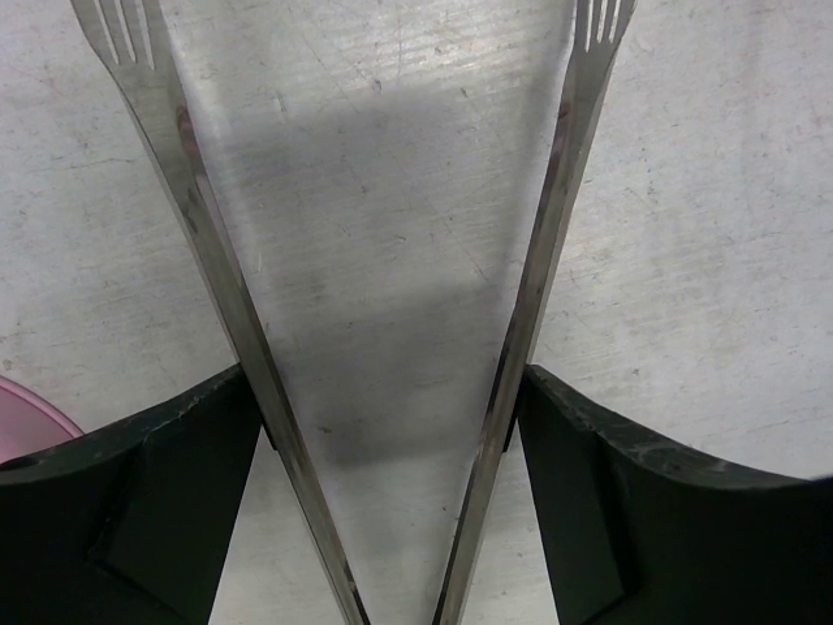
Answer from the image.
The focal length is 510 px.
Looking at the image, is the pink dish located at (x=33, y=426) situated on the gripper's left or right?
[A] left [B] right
[A]

